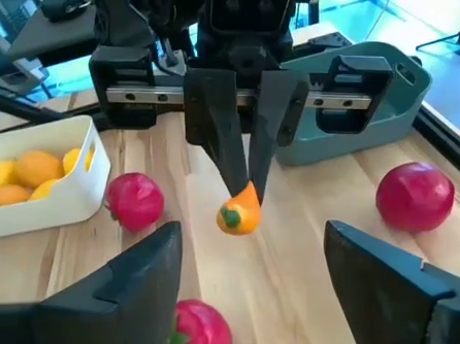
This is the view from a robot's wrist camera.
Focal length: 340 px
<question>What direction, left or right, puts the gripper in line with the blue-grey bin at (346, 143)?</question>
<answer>Right.</answer>
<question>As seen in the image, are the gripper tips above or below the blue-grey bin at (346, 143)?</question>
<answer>Below.</answer>
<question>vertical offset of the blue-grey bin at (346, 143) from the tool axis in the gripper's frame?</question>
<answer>Down: 1.9 inches.</answer>
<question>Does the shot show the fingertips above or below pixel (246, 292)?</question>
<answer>Above.</answer>
